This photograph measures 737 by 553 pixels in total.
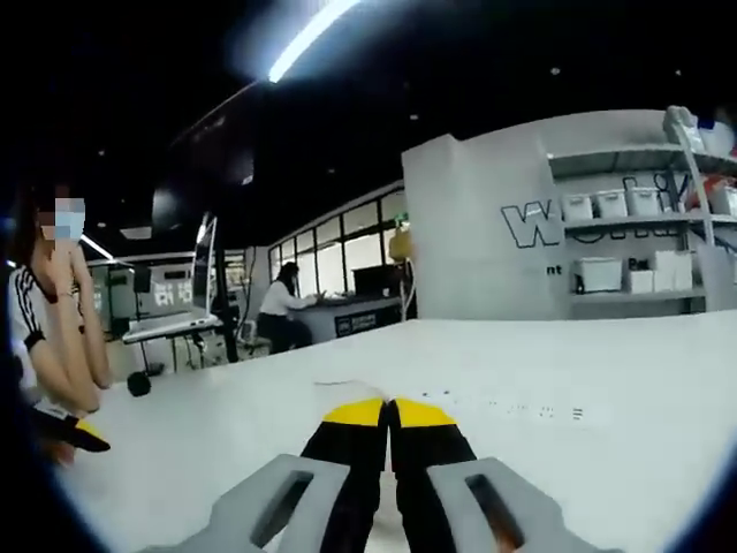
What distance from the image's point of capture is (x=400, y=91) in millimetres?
1853

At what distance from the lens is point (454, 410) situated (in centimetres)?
29.7

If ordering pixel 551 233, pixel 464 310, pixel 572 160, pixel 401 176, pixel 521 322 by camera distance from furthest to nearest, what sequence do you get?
pixel 401 176 → pixel 464 310 → pixel 551 233 → pixel 572 160 → pixel 521 322

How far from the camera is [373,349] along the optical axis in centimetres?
67.2

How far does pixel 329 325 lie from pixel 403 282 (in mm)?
983

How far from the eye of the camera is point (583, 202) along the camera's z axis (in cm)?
139.0

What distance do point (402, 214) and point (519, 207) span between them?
6.230ft

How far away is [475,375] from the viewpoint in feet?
1.333

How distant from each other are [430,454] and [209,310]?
0.585 meters

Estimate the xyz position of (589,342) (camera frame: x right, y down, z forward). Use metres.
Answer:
(0.484, 0.127, 0.414)

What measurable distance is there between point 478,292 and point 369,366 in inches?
88.86

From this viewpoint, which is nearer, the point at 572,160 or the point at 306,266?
the point at 572,160

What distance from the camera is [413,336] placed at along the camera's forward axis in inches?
30.49

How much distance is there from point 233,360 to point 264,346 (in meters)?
1.840

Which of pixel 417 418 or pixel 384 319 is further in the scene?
pixel 384 319

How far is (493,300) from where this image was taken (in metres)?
2.429

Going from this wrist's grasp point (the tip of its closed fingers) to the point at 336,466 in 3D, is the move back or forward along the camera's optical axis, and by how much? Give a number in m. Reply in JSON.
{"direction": "back", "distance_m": 0.073}

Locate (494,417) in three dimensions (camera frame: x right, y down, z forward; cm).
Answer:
(14.2, 16.4, 25.8)

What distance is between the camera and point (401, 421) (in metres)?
0.086

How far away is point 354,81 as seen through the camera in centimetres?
165.4

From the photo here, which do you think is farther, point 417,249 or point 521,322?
point 417,249

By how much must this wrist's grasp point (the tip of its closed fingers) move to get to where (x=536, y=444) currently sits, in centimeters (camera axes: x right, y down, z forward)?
(15.0, 10.9, 5.4)

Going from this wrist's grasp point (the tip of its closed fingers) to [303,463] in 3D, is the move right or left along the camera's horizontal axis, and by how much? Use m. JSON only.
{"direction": "left", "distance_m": 0.033}

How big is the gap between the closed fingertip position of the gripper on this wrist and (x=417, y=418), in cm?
4.1

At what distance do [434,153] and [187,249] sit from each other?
18.856 ft

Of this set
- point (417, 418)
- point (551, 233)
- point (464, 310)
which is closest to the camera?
point (417, 418)

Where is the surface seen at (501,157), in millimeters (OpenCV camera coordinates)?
(1317, -1464, 2212)
